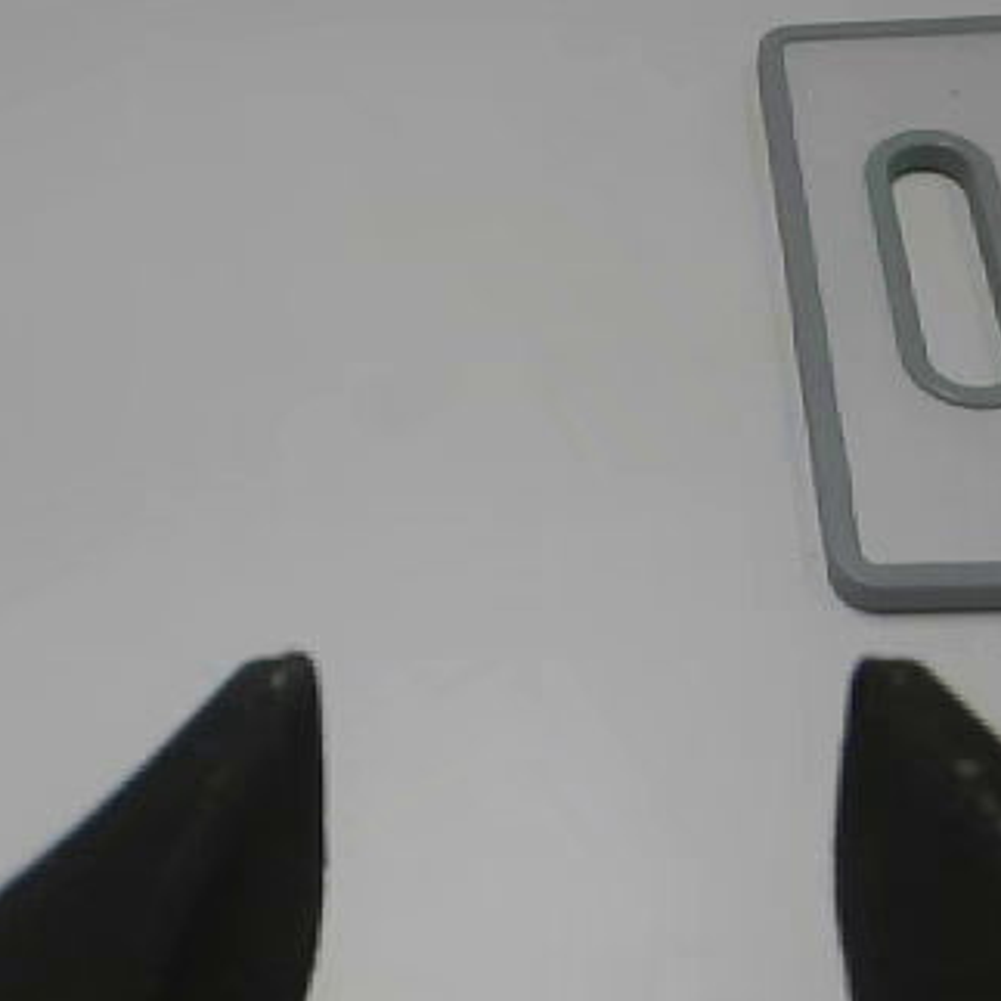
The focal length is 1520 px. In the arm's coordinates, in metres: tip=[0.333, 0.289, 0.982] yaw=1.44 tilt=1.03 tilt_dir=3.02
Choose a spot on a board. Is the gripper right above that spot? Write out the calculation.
Board: pixel (822, 351)
Going straight down, the gripper lands: below the picture
Gap right in the picture ≈ 0.071 m
Gap up in the picture ≈ 0.225 m
Picture right, in the arm's axes = (cos(yaw), sin(yaw)) = (cos(1.44), sin(1.44)) = (0.130, 0.991)
Picture up, in the arm's axes = (-sin(yaw), cos(yaw)) = (-0.991, 0.130)
Move = gap right × picture right + gap up × picture up = 0.071 × (0.130, 0.991) + 0.225 × (-0.991, 0.130) = (-0.214, 0.100) m
Goal = tip + move = (0.333, 0.289) + (-0.214, 0.100) = (0.119, 0.389) m
Distance to move = √((-0.214)² + 0.100²) = 0.236 m
Lined up (within 0.02 m)? 0.236 ≥ 0.02, so no
